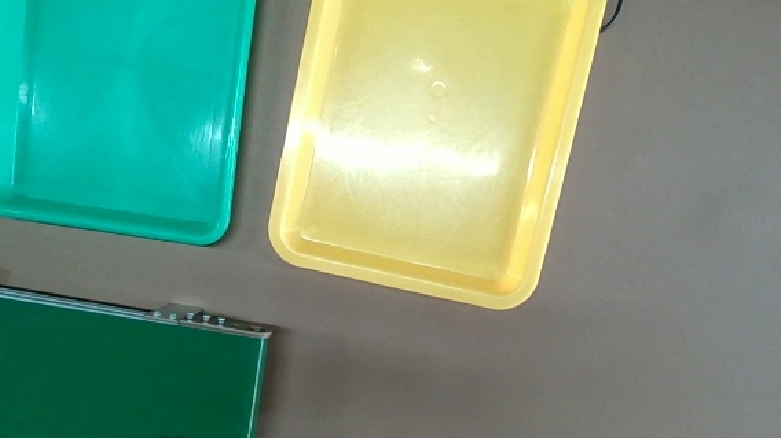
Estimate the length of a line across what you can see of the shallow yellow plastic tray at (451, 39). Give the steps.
True size ≈ 26.1 cm
Opposite edges: (299, 81), (571, 140)
Apparent size = √((571 − 299)² + (140 − 81)²) = 278 px
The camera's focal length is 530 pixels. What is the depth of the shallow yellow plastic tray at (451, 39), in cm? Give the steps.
Distance = focal length × true size / apparent size = 530 × 26.1 / 278 = 49.8 cm
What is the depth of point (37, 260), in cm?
54.8
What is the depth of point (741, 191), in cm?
52.5
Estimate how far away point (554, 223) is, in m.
0.532
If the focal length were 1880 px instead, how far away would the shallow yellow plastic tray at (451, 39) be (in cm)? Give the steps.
Distance = focal length × true size / apparent size = 1880 × 26.1 / 278 = 176.5 cm
